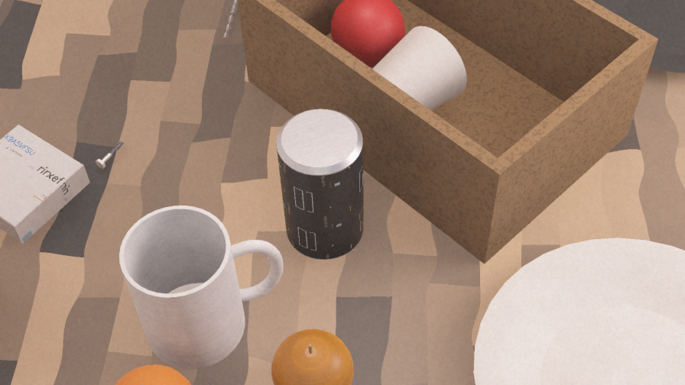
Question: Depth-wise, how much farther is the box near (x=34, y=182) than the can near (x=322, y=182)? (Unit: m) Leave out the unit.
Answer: 0.111

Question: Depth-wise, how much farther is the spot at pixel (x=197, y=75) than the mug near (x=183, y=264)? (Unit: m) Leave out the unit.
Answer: 0.174

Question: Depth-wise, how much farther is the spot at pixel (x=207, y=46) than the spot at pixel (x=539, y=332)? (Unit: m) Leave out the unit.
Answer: 0.212

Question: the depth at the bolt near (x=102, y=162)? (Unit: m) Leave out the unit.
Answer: 0.883

